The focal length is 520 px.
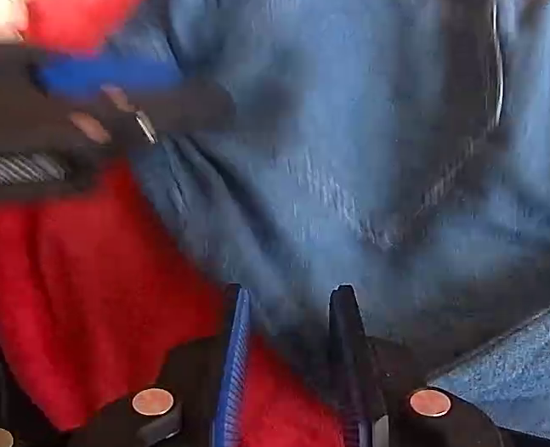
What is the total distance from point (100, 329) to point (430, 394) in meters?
0.161

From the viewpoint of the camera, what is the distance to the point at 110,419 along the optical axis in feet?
0.245

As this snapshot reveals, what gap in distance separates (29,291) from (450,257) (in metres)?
0.200

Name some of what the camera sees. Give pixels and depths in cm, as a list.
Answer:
- pants (460, 161): 15.7 cm

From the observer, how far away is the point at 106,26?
30.1cm

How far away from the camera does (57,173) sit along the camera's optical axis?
120 mm

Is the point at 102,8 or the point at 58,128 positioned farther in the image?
the point at 102,8

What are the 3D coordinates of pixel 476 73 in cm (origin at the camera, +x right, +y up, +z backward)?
(6.9, 5.0, -16.4)

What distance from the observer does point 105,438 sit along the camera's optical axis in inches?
2.75

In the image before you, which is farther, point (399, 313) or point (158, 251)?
point (158, 251)

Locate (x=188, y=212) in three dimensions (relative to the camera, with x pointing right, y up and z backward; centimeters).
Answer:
(-3.1, 0.4, -18.3)

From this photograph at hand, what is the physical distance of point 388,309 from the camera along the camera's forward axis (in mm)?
151

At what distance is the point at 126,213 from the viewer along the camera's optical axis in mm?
216

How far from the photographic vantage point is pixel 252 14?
19.4cm

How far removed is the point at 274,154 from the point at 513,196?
7.9 centimetres

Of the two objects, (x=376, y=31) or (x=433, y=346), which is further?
(x=376, y=31)

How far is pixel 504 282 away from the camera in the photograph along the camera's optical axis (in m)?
0.142

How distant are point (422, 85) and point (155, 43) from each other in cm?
10.8
